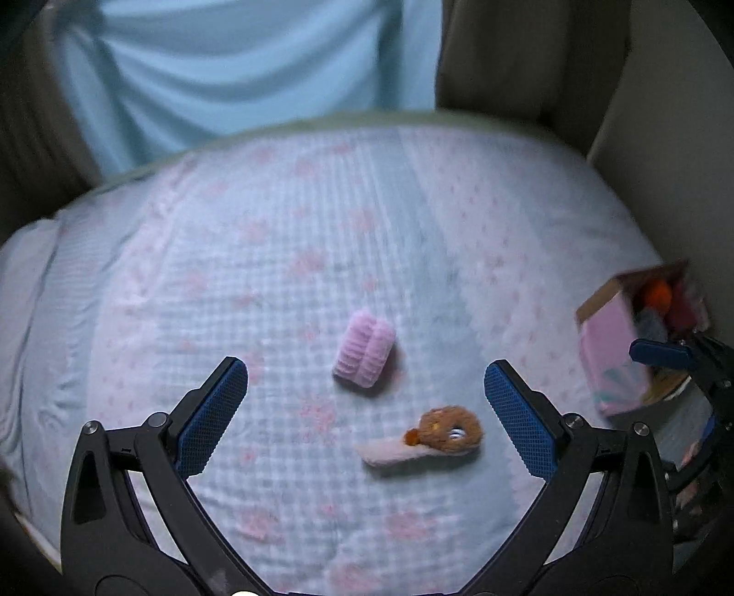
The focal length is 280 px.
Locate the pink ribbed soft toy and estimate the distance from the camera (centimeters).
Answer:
(365, 351), 28.4 centimeters

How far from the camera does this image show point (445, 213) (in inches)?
16.87

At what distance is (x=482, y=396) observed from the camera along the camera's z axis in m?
0.289

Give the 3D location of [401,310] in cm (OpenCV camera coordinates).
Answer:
(4.3, 3.5, 34.7)

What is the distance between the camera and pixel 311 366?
12.24 inches

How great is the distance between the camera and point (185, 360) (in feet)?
1.007

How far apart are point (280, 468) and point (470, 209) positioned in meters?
0.455

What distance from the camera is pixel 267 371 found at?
306mm

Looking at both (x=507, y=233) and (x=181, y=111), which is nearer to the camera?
(x=507, y=233)

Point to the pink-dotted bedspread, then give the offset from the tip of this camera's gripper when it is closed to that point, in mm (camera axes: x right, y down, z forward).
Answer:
(321, 239), offset (-64, -97, 273)

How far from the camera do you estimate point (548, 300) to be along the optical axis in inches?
13.61

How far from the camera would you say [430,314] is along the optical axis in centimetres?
34.4

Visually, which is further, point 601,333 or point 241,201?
point 241,201

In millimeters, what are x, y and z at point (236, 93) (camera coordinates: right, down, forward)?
(-398, -578, 658)

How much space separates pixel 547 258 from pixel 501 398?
15.05 inches

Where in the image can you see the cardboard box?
[610, 349]

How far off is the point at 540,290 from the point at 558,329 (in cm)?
6.4

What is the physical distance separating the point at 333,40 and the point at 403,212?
62.8 cm

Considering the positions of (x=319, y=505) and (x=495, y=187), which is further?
(x=495, y=187)

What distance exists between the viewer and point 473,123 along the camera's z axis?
1.948ft
